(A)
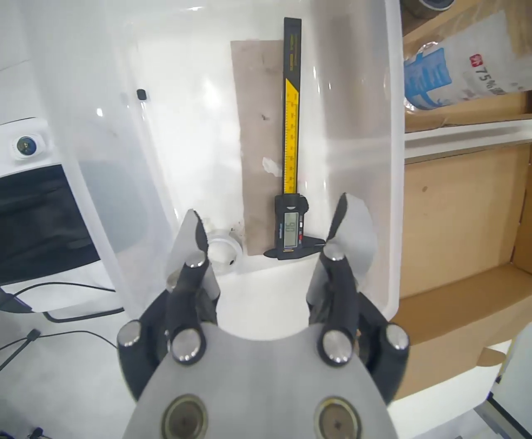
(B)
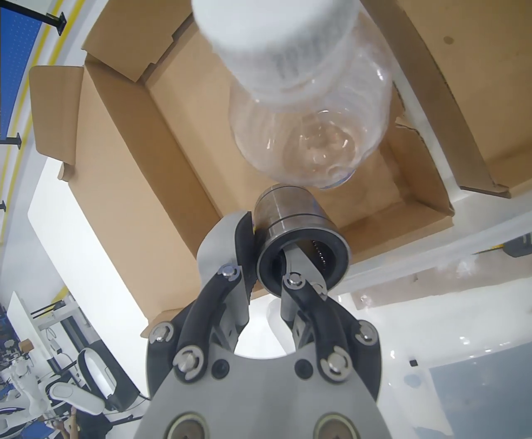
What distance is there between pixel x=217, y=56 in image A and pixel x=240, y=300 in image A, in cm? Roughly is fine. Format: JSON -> {"estimate_cm": 26}
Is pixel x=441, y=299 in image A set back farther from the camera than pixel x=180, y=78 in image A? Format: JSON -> {"estimate": true}
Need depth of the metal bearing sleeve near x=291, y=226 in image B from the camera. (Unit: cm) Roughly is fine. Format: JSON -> {"estimate_cm": 11}
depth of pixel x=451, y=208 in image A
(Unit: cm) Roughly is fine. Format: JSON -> {"estimate_cm": 25}
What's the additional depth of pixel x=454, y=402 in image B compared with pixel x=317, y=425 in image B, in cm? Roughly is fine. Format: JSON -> {"estimate_cm": 17}
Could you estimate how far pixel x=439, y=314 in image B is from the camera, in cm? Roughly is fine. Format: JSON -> {"estimate_cm": 20}
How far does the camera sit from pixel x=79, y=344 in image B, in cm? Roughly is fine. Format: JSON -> {"estimate_cm": 233}
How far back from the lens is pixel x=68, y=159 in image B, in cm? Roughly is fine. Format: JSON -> {"estimate_cm": 32}
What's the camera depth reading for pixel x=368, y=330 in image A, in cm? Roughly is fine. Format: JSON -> {"estimate_cm": 7}
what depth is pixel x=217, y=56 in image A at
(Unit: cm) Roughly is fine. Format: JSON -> {"estimate_cm": 17}
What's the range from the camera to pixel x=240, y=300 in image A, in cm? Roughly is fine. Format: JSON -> {"estimate_cm": 25}
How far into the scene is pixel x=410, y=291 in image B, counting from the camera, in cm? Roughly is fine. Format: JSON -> {"estimate_cm": 20}
